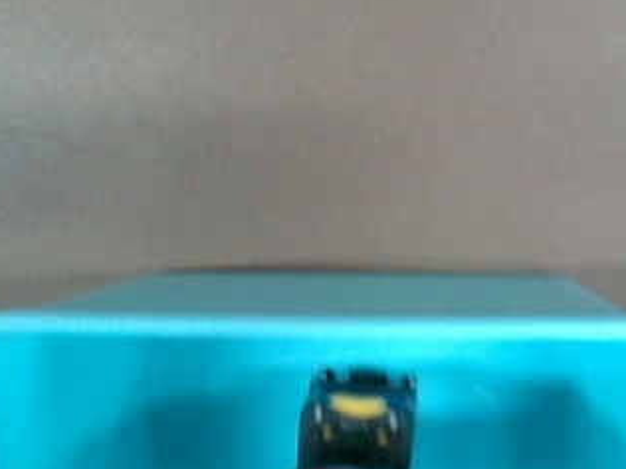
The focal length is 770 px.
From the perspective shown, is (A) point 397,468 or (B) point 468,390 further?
(B) point 468,390

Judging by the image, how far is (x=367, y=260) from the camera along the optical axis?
218mm

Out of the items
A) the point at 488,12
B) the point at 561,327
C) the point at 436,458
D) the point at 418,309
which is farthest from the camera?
the point at 436,458

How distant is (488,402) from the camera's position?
0.217 m

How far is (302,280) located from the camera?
20.8cm

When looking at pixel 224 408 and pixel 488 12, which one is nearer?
pixel 488 12

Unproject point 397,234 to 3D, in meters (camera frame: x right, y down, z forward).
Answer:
(0.024, 0.000, 0.215)

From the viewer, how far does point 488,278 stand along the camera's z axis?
8.18 inches

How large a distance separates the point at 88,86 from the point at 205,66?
3.2 cm

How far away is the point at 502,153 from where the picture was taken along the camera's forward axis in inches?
8.15

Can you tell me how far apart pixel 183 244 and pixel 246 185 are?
2.5 centimetres

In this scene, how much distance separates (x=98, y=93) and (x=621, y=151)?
143 millimetres

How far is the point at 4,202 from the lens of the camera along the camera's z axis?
0.230 metres

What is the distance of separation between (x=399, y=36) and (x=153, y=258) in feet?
0.302

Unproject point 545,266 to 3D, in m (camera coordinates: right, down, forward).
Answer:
(0.066, 0.009, 0.211)

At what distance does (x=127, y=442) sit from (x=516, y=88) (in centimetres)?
14.6

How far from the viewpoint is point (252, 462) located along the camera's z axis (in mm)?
232

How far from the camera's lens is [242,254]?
0.731 ft

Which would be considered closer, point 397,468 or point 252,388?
point 397,468

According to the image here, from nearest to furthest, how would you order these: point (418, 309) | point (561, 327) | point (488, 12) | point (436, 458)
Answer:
point (561, 327) → point (418, 309) → point (488, 12) → point (436, 458)

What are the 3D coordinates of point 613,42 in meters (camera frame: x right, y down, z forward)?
(0.079, -0.051, 0.198)

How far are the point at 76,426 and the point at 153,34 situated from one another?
0.103 meters

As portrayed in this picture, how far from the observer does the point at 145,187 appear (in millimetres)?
223
